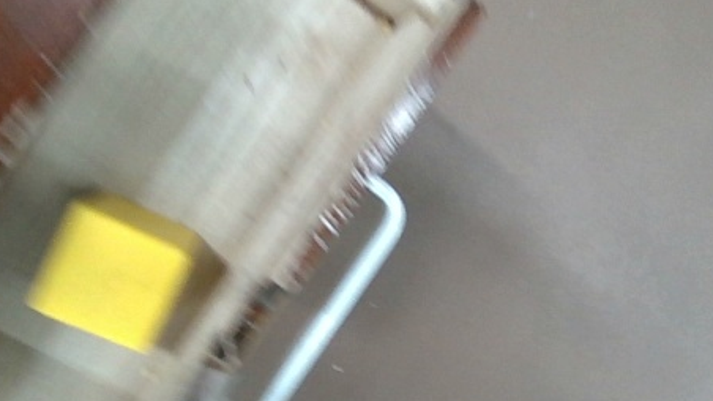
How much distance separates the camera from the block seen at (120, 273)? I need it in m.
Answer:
In this image, the depth of the block seen at (120, 273) is roughly 0.255 metres.
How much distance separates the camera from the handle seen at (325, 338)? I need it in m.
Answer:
In this image, the depth of the handle seen at (325, 338) is roughly 0.450 metres.
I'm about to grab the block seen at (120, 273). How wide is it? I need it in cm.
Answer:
From the image, the width of the block seen at (120, 273) is estimated at 5.5 centimetres.
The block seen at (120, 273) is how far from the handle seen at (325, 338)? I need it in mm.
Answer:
Going straight from the handle seen at (325, 338) to the block seen at (120, 273) covers 213 millimetres.
